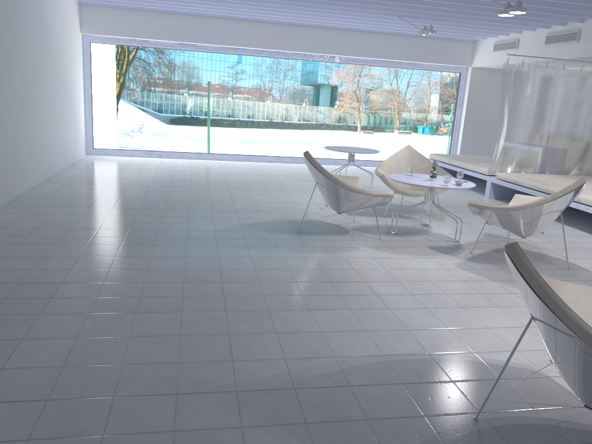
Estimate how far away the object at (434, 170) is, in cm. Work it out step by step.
Opposite edges: (435, 160), (432, 178)
Real size ≈ 18.2 cm
Size in pixels = sqrt((435 - 432)^2 + (178 - 160)^2) = 18 px
Focal length ≈ 510 px
Distance = focal length * real size / size in pixels = 510 * 18.2 / 18 = 515.7 cm
